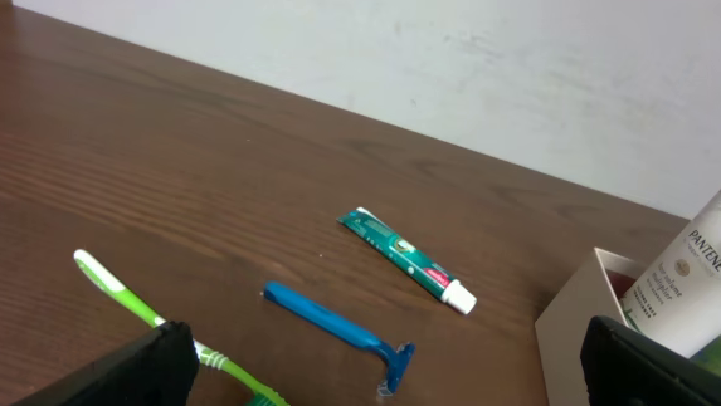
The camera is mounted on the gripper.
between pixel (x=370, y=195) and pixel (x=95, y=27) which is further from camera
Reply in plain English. Between pixel (x=95, y=27) and pixel (x=370, y=195), the one that lies farther from the camera is pixel (x=95, y=27).
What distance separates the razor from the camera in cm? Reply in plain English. The image puts the razor at a depth of 28.4 centimetres.
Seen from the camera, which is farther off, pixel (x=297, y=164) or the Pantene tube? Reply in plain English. Of the pair pixel (x=297, y=164) and the Pantene tube, the one farther out is pixel (x=297, y=164).
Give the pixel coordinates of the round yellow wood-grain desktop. I can't answer that: there isn't a round yellow wood-grain desktop in the photo.
